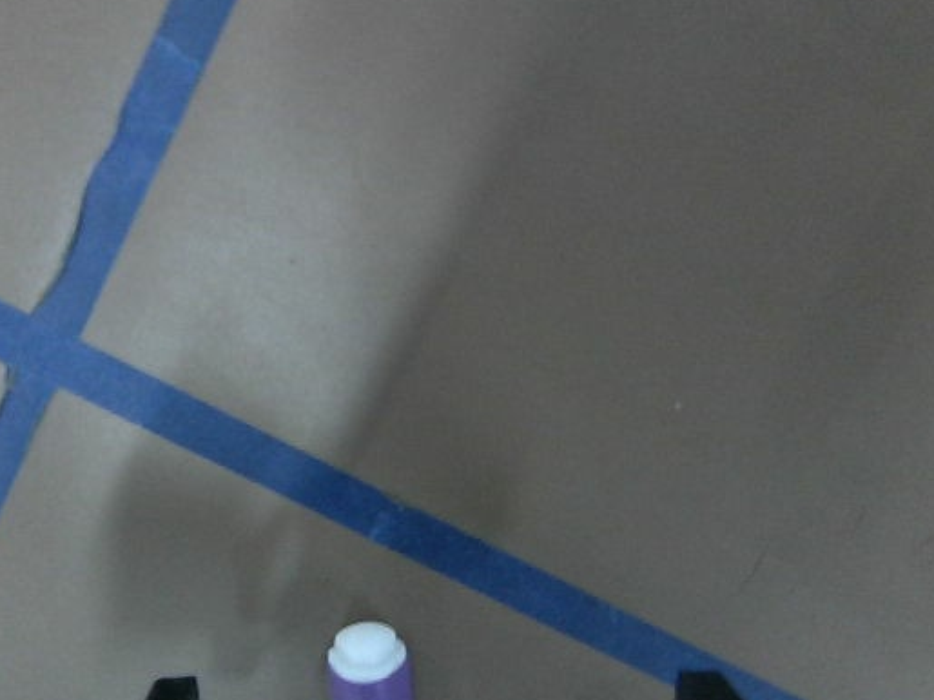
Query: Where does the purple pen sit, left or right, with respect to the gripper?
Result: Left
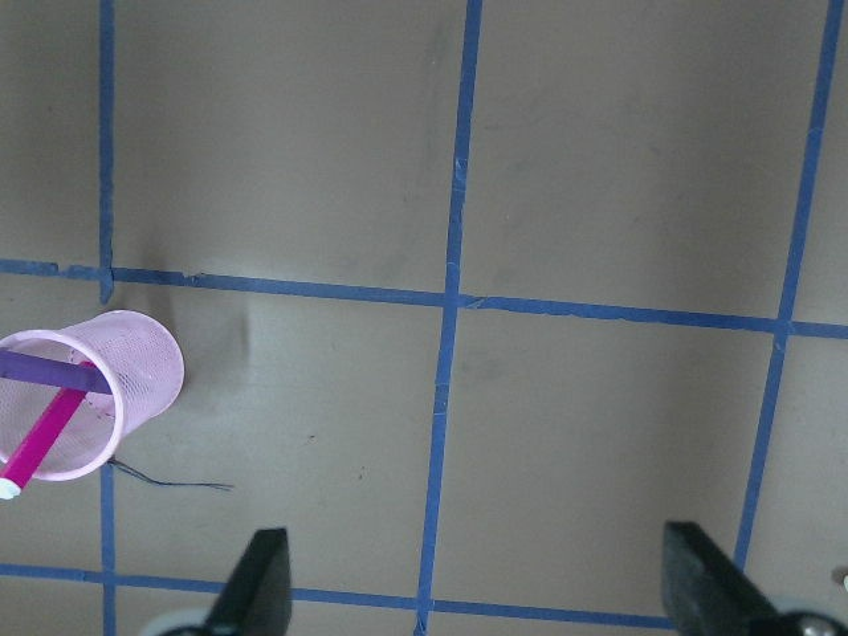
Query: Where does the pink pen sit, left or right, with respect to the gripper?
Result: Left
